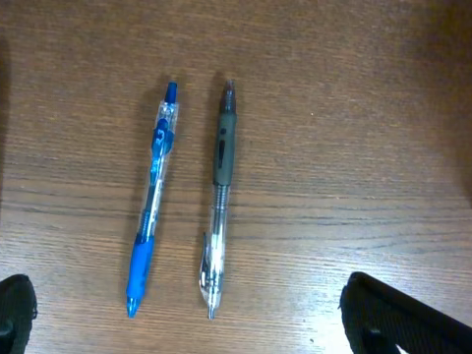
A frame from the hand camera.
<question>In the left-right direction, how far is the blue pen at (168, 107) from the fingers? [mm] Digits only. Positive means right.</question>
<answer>-12</answer>
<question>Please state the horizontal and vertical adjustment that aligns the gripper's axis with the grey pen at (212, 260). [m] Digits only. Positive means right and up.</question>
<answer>(0.013, -0.056)</answer>
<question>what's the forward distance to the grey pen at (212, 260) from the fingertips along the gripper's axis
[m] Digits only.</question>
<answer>0.080</answer>
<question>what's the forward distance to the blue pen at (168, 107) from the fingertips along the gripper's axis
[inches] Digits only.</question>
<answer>3.9</answer>
